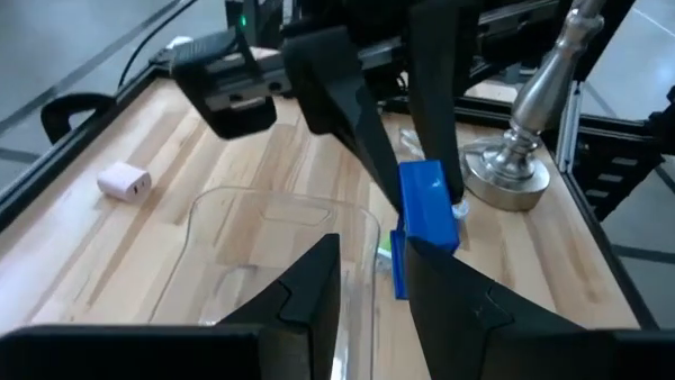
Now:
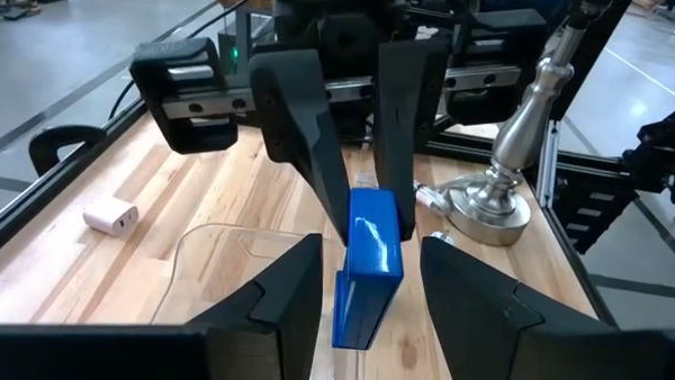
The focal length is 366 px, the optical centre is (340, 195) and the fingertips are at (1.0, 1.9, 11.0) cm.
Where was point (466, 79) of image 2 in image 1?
[500, 22]
